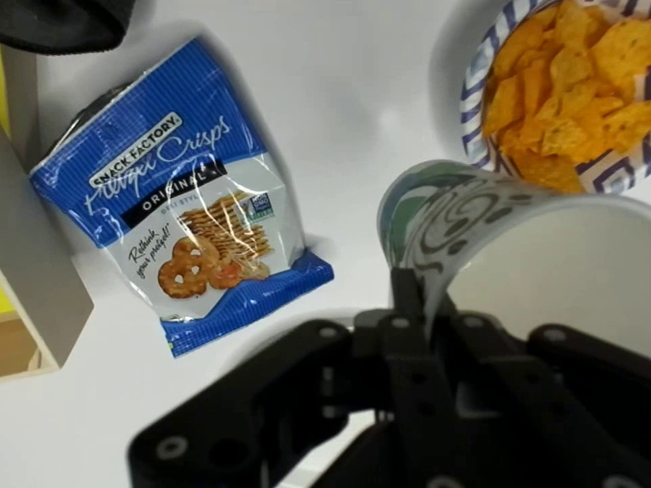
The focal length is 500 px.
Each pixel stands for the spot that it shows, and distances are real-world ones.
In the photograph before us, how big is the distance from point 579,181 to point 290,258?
0.20 metres

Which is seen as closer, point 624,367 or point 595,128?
point 624,367

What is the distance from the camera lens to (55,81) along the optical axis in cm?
29.9

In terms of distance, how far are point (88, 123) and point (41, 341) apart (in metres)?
0.12

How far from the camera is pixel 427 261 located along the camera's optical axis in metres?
0.15

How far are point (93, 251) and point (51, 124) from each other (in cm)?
9.4

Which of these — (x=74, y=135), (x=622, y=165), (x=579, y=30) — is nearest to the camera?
(x=74, y=135)

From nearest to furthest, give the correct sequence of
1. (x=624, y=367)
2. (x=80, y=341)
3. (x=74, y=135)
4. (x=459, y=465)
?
(x=459, y=465) → (x=624, y=367) → (x=74, y=135) → (x=80, y=341)

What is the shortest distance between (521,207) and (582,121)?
22.5 centimetres

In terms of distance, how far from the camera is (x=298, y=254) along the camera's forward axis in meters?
0.36

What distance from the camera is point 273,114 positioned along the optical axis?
0.32 meters

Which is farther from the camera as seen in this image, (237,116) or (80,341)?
(80,341)

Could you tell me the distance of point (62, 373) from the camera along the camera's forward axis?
41.3 cm

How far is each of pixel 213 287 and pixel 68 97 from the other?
0.15m

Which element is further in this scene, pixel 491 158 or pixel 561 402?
pixel 491 158

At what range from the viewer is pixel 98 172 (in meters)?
0.30

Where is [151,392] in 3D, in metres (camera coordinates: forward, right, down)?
(0.435, -0.154, 0.131)

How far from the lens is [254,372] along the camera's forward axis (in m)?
0.10

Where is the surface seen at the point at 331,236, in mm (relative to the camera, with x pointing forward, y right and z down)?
(373, 4, -5)

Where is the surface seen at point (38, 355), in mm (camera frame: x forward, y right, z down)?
(296, -172, 67)

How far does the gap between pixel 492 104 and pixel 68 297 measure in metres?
0.29

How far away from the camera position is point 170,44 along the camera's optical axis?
29.6cm

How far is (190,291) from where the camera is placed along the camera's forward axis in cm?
35.1
